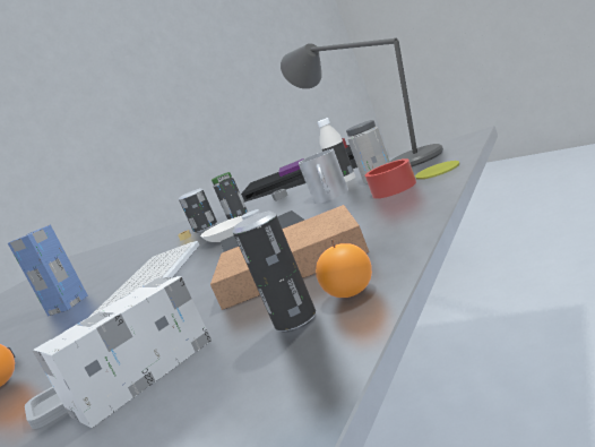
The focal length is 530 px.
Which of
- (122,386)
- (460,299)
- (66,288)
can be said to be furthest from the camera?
(460,299)

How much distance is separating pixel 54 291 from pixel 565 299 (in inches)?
68.00

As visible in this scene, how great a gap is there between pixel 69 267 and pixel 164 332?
702 mm

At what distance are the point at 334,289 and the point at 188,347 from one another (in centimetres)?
19.7

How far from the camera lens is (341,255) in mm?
613

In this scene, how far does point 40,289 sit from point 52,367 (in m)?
0.700

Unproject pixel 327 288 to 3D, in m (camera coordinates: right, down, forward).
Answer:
(0.035, 0.076, 0.620)

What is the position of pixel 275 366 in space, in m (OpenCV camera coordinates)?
(-0.022, 0.146, 0.541)

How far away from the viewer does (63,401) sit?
0.601 meters

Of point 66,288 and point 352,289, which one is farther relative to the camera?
point 66,288

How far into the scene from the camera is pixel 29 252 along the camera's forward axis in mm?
1165

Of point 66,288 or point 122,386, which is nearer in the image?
point 122,386

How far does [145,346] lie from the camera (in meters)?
0.616

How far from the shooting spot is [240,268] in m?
0.783

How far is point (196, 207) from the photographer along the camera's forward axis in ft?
4.853

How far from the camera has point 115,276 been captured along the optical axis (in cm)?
135.4

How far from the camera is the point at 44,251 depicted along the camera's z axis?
1.180 metres
